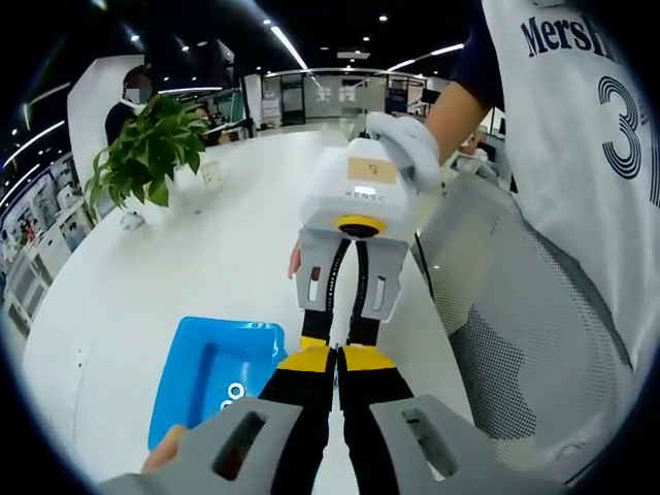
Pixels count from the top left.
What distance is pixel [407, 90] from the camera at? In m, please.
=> Depth: 4.424 m.
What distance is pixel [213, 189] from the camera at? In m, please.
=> Depth: 0.615 m.
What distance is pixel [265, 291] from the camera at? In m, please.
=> Depth: 0.294 m.
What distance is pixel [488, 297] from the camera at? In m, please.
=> Depth: 0.233 m.
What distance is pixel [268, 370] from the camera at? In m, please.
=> Depth: 0.201 m.
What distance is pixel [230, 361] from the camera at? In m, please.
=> Depth: 0.205 m.
